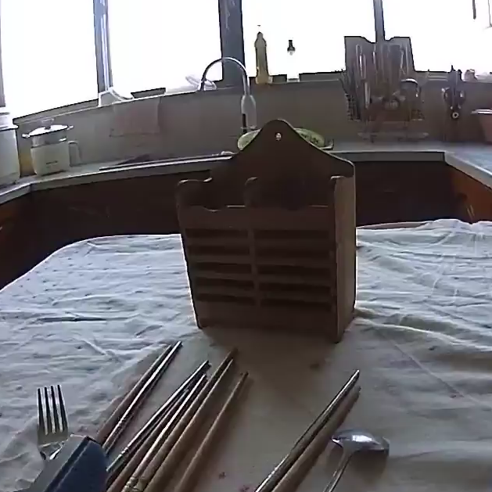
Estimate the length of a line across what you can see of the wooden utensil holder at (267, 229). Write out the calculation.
True size ~ 18.6 cm
Edge pixels: (265, 125), (265, 328)
Size in the image = 328 - 125 = 203 px
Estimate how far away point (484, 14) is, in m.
1.502
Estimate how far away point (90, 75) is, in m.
2.008
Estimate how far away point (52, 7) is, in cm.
186.9
